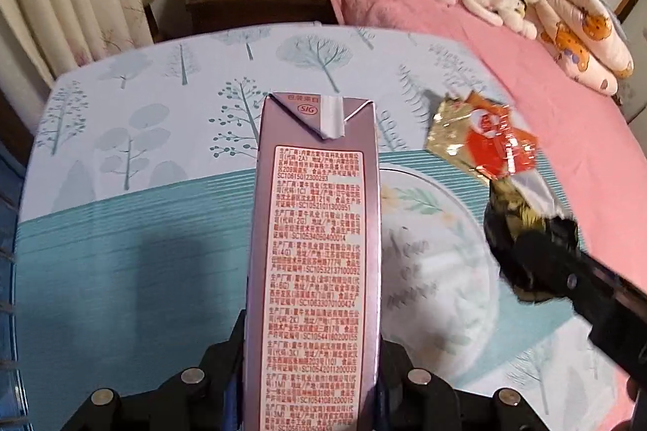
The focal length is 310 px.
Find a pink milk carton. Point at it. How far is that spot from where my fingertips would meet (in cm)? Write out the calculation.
Where the fingertips would meet: at (300, 321), depth: about 13.1 cm
Pink milk carton: at (315, 293), depth: about 8.6 cm
Ahead = object depth - fingertip depth = 8.6 - 13.1 = -4.5 cm
Right of the fingertips: about 0.4 cm
Down from the fingertips: about -2.0 cm
Total distance = sqrt(ahead^2 + right^2 + down^2) = sqrt((-4.5)^2 + 0.4^2 + (-2.0)^2) = 4.9 cm
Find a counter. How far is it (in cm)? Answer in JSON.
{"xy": [127, 263], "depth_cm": 21.8}
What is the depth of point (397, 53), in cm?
36.0
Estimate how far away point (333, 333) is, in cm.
8.3
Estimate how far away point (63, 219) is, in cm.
22.2
